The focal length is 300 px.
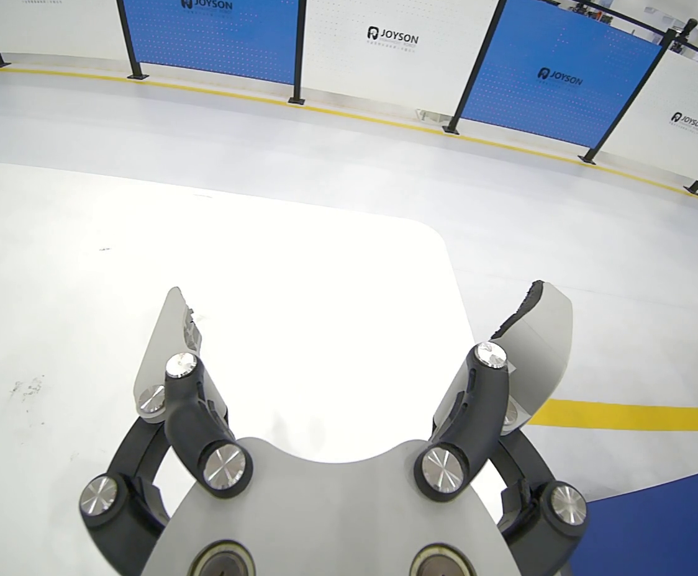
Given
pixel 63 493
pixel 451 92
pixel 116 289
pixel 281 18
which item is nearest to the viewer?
pixel 63 493

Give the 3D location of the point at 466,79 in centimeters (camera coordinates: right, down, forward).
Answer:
(91.3, -164.8, 221.5)

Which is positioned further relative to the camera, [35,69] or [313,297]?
[35,69]

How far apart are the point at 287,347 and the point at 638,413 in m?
1.61

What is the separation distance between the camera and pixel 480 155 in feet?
7.55

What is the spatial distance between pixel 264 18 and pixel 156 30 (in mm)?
839

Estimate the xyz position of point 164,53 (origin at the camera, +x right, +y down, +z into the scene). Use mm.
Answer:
(-1470, -1837, 2125)

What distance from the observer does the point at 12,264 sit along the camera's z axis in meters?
0.31

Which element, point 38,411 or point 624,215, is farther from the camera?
point 624,215

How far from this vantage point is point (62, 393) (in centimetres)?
24.1

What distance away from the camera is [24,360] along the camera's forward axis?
0.823 ft

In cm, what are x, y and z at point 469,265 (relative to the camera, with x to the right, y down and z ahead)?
(56.7, -9.8, 144.8)

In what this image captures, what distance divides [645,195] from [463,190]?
6.695 ft

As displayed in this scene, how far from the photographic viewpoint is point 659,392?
123.8 cm

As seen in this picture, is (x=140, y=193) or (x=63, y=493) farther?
(x=140, y=193)

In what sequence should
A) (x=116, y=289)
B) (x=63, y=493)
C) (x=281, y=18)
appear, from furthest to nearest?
(x=281, y=18)
(x=116, y=289)
(x=63, y=493)

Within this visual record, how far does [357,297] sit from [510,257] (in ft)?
4.82

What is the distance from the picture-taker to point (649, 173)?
275.8 cm

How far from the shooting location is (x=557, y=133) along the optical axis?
2.49 metres

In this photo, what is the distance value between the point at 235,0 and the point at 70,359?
8.960 feet

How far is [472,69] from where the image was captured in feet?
7.11

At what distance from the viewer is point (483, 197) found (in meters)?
1.89

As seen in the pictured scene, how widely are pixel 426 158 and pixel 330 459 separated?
219.6 cm
